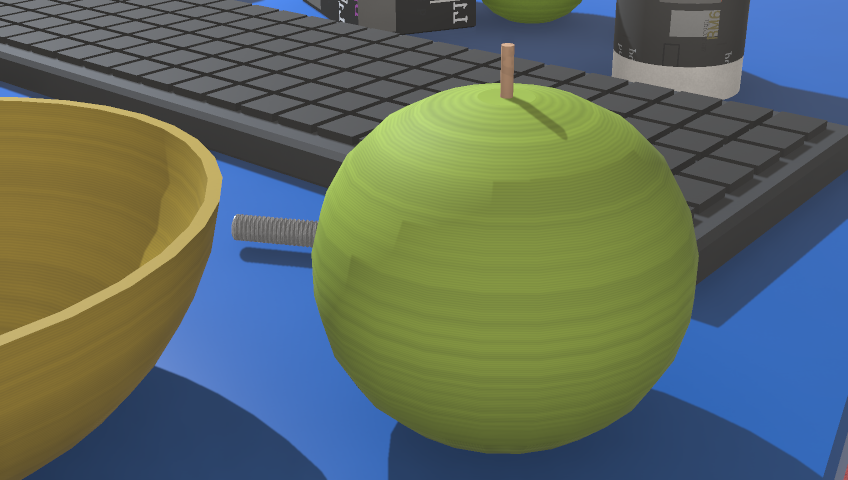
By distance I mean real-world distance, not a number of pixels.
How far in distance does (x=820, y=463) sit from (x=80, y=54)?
13.42 inches

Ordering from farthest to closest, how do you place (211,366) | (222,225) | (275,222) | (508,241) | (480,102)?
(222,225)
(275,222)
(211,366)
(480,102)
(508,241)

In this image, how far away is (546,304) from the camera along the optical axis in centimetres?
18.8

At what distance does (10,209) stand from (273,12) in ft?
0.86

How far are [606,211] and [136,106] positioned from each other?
26.6 centimetres

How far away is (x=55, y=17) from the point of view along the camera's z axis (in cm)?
51.7

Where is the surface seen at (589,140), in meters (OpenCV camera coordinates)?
(0.030, -0.018, 0.201)

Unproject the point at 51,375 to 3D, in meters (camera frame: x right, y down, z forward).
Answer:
(-0.060, 0.022, 0.177)

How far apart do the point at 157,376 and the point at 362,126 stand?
0.447 ft

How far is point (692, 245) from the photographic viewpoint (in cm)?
21.2

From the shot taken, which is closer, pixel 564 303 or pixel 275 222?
pixel 564 303

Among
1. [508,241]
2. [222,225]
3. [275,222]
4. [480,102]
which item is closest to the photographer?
[508,241]

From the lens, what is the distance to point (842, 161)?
36.0 cm

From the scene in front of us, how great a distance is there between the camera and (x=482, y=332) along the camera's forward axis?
0.19m

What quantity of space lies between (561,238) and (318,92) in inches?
8.95

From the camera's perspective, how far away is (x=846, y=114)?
0.43 meters

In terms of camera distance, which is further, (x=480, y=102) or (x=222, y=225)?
(x=222, y=225)

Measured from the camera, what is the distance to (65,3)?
541 millimetres

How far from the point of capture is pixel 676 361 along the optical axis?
26.0 centimetres

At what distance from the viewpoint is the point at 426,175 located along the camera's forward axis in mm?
196

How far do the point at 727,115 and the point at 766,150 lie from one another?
35 mm

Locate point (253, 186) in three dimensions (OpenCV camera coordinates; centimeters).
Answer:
(-5.7, -1.8, 36.3)
